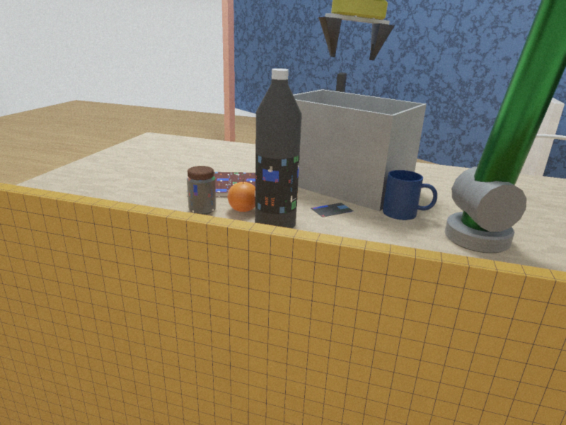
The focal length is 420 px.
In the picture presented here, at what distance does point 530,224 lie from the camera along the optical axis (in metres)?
0.94

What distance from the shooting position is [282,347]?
483 millimetres

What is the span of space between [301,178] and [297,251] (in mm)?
669

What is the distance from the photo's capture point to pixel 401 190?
2.994 feet

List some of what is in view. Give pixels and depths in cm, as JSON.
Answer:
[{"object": "card", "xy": [332, 210], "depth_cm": 97.3}, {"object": "bottle", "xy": [277, 154], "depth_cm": 79.7}, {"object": "mug", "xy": [405, 195], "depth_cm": 91.4}, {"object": "jar", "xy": [201, 190], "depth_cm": 89.6}]

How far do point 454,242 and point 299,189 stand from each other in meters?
0.41

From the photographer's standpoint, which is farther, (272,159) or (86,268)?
(272,159)

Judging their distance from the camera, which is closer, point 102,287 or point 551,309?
point 551,309

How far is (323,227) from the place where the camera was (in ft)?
2.93

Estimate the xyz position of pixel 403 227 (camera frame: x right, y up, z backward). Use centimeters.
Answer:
(25.8, -3.1, -90.6)

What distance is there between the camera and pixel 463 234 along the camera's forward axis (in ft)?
2.68

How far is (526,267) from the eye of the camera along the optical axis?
0.39 metres

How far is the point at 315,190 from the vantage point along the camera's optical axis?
3.511ft

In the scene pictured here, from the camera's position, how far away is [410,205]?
0.93 m

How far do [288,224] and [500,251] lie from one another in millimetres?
413

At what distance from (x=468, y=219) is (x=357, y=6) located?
453 mm

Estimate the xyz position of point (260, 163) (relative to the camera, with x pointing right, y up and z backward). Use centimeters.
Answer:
(-4.3, 9.5, -81.8)
